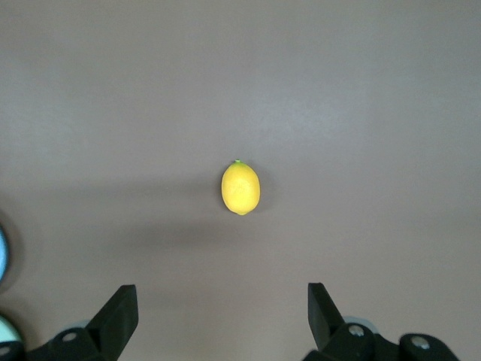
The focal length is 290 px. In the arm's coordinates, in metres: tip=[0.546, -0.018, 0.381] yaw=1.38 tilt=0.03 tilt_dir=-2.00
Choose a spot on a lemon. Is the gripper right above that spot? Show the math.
Lemon: pixel (241, 186)
Spot straight below the gripper: (239, 196)
Error right in the image ≈ 0.003 m
Error up in the image ≈ 0.018 m
Image right, in the arm's axes = (cos(yaw), sin(yaw)) = (cos(1.38), sin(1.38)) = (0.190, 0.982)
Image up, in the arm's axes = (-sin(yaw), cos(yaw)) = (-0.982, 0.190)
Move = error right × image right + error up × image up = 0.003 × (0.190, 0.982) + 0.018 × (-0.982, 0.190) = (-0.017, 0.006) m
Target = tip + move = (0.546, -0.018) + (-0.017, 0.006) = (0.529, -0.012) m
Distance to move = √((-0.017)² + 0.006²) = 0.018 m
Lined up (within 0.02 m)? 0.018 < 0.02, so yes
